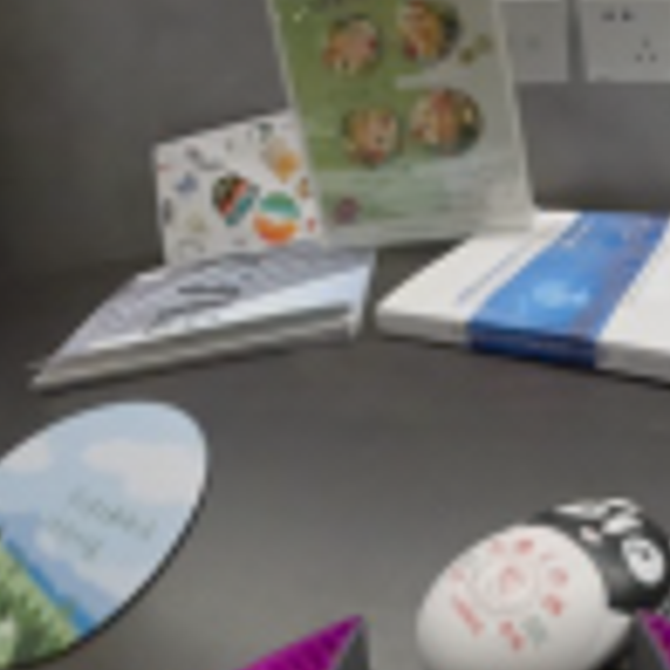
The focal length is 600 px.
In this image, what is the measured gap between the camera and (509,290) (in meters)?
0.389

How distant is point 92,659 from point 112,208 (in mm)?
710

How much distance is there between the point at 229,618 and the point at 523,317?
240mm

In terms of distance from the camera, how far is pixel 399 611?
21.0cm

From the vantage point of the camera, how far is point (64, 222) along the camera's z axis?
878 millimetres

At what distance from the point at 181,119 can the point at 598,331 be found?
581 mm

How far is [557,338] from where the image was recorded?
1.082ft

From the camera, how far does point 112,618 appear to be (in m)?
0.240

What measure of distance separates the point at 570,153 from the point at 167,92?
48.8cm

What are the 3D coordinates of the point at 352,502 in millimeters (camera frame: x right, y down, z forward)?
(6, 78, 275)

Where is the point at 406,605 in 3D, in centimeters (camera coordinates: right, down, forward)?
(2.4, 10.3, 21.2)

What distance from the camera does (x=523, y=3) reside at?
1.548 feet

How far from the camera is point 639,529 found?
0.163m

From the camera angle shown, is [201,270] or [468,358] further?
[201,270]

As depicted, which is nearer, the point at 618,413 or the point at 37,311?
the point at 618,413

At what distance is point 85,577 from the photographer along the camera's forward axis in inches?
10.37

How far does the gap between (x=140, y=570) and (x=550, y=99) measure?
1.655 feet

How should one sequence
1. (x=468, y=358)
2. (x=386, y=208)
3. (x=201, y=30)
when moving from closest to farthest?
(x=468, y=358)
(x=386, y=208)
(x=201, y=30)

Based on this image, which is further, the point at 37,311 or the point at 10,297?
the point at 10,297

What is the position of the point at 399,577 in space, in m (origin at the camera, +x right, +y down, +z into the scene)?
(0.023, 0.097, 0.226)

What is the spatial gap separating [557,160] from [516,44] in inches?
4.78

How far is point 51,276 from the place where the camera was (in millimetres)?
924

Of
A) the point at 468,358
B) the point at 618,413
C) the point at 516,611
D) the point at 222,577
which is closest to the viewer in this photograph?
the point at 516,611
